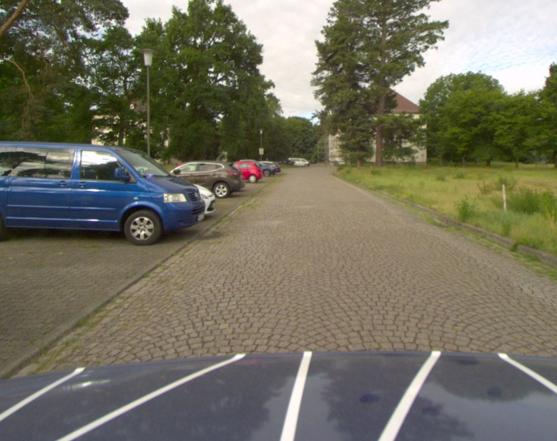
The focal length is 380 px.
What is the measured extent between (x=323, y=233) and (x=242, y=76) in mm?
50673

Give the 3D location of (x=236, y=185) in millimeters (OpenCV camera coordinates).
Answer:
(-1699, -1514, 16436)

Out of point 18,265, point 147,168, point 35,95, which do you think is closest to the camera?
point 18,265

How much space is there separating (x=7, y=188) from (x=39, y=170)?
2.20 ft

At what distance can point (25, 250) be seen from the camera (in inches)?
313

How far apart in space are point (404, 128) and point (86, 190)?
40.4 m

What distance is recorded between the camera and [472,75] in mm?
63375

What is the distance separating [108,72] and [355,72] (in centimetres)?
2922

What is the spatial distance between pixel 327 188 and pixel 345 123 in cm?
2805

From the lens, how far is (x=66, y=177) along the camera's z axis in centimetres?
737

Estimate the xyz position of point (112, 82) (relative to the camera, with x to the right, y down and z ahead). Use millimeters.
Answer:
(-20517, -17338, 47350)

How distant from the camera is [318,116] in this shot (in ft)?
168

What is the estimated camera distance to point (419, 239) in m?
7.99

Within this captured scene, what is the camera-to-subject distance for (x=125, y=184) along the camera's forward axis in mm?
7416

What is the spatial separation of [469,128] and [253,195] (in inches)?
1670

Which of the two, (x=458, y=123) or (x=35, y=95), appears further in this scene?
(x=458, y=123)

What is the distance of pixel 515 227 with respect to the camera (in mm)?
7740

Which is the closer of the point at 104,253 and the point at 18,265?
the point at 18,265

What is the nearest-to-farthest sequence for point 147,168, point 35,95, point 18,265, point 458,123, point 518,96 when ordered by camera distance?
point 18,265, point 147,168, point 35,95, point 518,96, point 458,123

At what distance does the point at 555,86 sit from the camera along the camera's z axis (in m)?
32.9

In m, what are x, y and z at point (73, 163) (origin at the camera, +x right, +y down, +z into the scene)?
(-3.85, -1.11, 7.50)

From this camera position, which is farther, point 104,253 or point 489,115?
point 489,115

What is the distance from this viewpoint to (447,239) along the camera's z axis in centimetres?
815
